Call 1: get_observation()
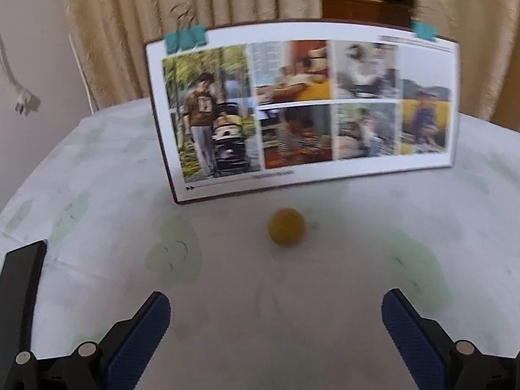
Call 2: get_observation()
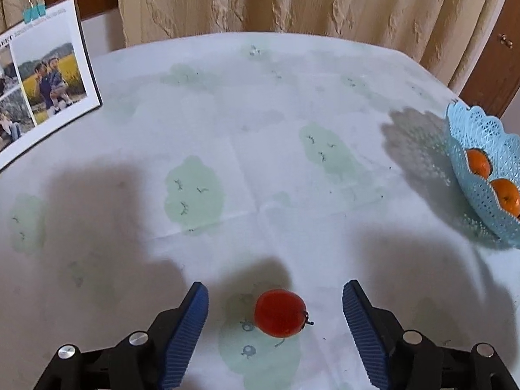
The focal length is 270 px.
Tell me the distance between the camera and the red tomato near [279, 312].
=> 12.7 centimetres
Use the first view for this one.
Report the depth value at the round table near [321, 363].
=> 13.4 centimetres
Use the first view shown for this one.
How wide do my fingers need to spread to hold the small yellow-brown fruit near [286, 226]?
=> 2.7 centimetres
